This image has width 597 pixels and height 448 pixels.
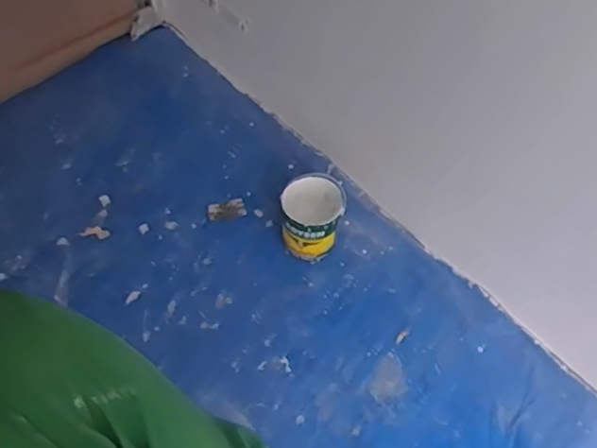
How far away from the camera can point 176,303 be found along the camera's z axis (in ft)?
5.560

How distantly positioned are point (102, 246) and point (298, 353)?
0.653 meters

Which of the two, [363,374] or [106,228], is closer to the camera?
[363,374]

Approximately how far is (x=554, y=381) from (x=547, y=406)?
0.247ft

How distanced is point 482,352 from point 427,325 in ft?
0.512

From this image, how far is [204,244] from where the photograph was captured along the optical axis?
5.870ft

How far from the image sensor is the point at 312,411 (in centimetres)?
154.3

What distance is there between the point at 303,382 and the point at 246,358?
164mm

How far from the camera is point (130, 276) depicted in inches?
67.75

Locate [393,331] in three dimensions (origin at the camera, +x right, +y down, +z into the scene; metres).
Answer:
(0.258, 0.292, 1.639)

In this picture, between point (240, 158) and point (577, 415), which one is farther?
point (240, 158)

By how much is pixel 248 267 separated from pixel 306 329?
0.827 feet

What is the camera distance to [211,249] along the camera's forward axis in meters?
1.767

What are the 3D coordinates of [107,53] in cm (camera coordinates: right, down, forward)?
(-67.0, -59.7, 211.1)

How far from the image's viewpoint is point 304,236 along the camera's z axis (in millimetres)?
1654

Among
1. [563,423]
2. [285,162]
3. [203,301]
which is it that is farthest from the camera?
[285,162]

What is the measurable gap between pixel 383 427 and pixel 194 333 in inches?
22.03

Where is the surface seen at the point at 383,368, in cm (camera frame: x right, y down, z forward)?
(22.3, 38.0, 159.2)

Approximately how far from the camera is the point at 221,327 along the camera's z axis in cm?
164.3

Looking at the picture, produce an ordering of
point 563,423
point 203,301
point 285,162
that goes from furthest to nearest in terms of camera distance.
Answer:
point 285,162
point 203,301
point 563,423

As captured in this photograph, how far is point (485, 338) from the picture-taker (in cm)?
162.0

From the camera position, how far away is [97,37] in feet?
6.552
